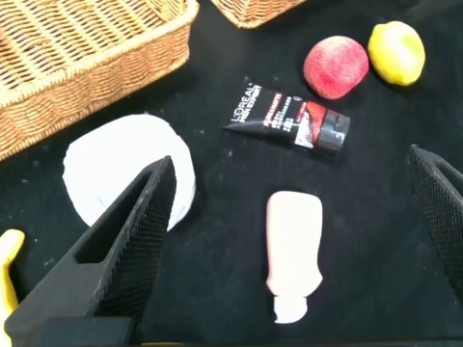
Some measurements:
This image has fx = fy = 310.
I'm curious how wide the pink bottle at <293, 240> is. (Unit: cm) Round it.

5

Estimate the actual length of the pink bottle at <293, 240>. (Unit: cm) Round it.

11

